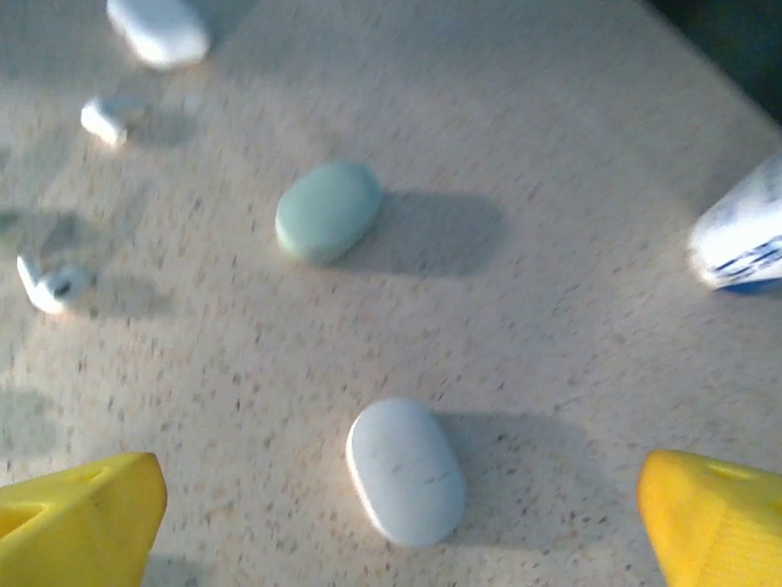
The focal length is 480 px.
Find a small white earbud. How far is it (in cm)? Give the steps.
Position in the image: (53, 292)
Edges: (22, 281), (82, 292)
Apparent span = √((82 − 22)² + (292 − 281)²) = 61 px
True span ≈ 2.5 cm
Distance = focal length × true span / apparent span = 480 × 2.5 / 61 = 19.7 cm
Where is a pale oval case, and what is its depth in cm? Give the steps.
Position in the image: (403, 465)
Edges: (376, 402), (434, 543)
Apparent span = √((434 − 376)² + (543 − 402)²) = 152 px
True span ≈ 5.9 cm
Distance = focal length × true span / apparent span = 480 × 5.9 / 152 = 18.6 cm
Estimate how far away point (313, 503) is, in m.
0.20
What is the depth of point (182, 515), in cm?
19.0
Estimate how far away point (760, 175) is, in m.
0.27
